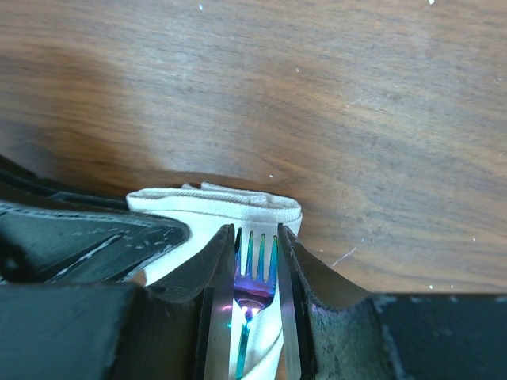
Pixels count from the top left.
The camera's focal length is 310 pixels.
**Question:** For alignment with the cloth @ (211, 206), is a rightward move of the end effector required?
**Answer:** No.

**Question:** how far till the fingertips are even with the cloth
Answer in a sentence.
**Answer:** Only counting the approach direction, the cloth is forward of the fingertip plane by 21 millimetres.

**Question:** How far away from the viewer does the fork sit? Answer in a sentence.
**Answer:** Measured from the camera, the fork is 158 millimetres away.

